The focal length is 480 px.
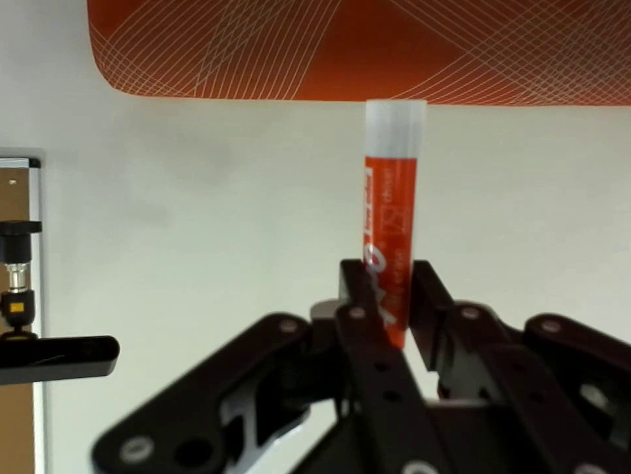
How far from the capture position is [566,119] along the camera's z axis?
1132 mm

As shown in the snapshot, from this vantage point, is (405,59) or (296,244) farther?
(296,244)

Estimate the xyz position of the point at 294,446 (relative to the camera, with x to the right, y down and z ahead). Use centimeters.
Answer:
(-5.3, 52.4, 120.8)

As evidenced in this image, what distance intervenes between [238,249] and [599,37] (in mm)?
801

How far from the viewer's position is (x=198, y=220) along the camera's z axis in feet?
3.49

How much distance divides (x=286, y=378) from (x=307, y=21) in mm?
840

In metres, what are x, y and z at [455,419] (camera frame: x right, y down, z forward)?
(0.026, 0.035, 0.092)

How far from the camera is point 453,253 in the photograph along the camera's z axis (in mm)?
1150

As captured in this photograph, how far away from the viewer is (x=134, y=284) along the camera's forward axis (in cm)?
107.0

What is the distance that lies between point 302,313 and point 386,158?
1.00 m

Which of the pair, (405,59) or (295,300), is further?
(295,300)

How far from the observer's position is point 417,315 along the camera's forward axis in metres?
0.15

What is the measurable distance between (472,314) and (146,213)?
1.01 meters

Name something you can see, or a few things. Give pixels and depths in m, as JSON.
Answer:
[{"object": "marker", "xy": [390, 217], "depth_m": 0.150}]

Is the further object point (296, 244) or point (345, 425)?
point (296, 244)

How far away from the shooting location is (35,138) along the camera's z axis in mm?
999

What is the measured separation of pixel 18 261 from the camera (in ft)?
1.43

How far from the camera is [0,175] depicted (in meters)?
0.99
